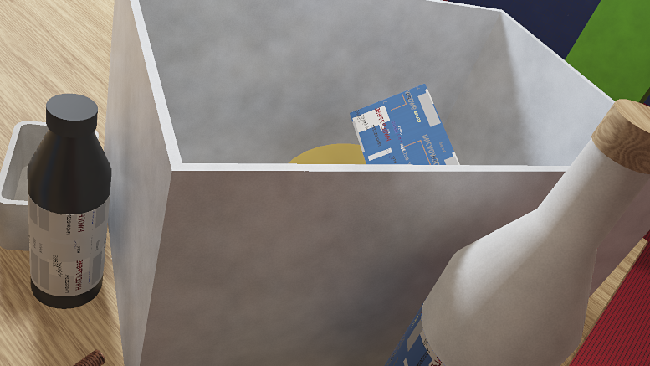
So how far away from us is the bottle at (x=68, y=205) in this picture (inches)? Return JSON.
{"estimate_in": 14.5}
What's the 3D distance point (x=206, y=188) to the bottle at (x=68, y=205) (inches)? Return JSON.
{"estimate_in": 5.9}
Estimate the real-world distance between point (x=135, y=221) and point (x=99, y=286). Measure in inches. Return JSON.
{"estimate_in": 4.9}
